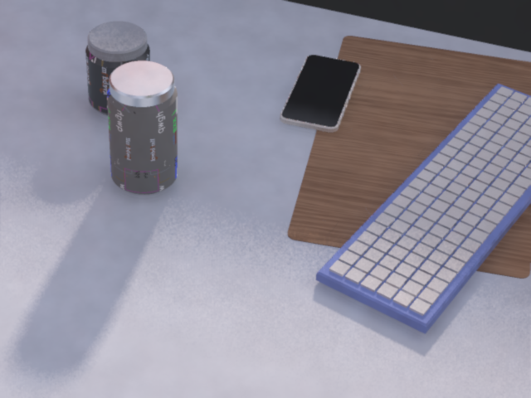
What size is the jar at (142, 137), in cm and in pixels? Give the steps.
Actual span ≈ 14.9 cm
Opposite edges: (142, 60), (142, 194)
Span in the image = 194 − 60 = 134 px
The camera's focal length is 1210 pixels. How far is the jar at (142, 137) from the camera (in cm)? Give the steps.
Depth = focal length × actual span / span in the image = 1210 × 14.9 / 134 = 134.5 cm
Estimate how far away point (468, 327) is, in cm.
122.5
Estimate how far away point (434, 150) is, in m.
1.425
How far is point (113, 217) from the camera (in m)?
1.330
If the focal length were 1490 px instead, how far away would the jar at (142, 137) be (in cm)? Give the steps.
Depth = focal length × actual span / span in the image = 1490 × 14.9 / 134 = 165.7 cm
